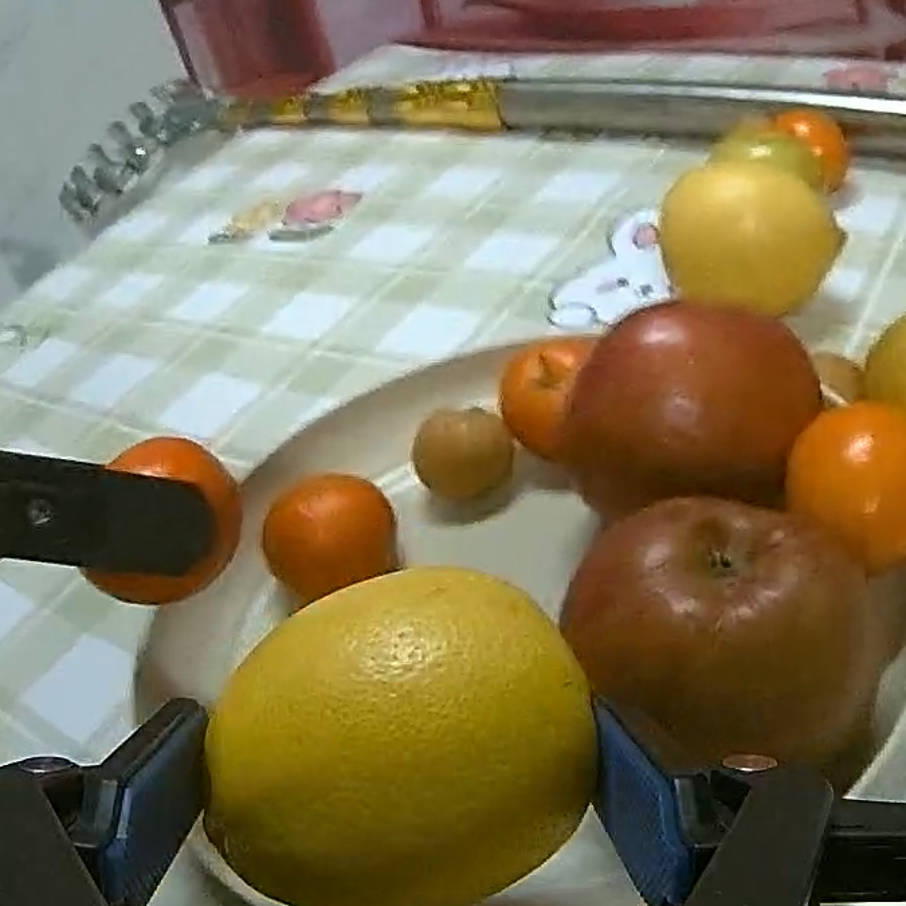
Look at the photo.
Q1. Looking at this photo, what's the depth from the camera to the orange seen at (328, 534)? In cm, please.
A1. Depth: 26.8 centimeters.

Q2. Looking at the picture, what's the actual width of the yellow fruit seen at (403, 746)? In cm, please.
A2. The yellow fruit seen at (403, 746): about 5.3 centimeters.

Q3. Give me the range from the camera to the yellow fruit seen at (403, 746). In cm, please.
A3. 11.6 centimeters, roughly.

